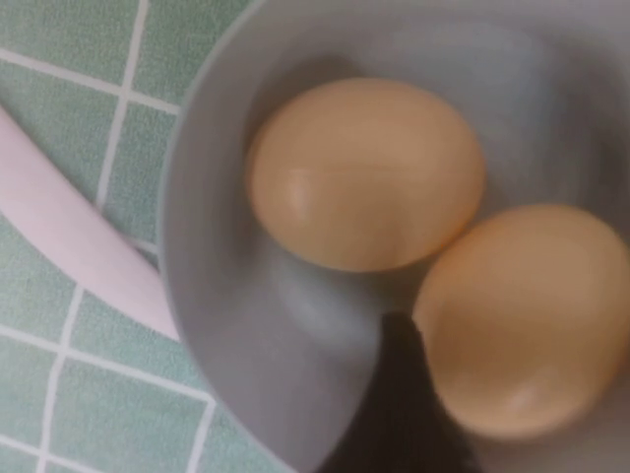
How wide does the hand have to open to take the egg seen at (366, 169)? About 5.2 centimetres across.
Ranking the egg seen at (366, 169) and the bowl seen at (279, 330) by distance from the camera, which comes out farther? The bowl is the farther one.
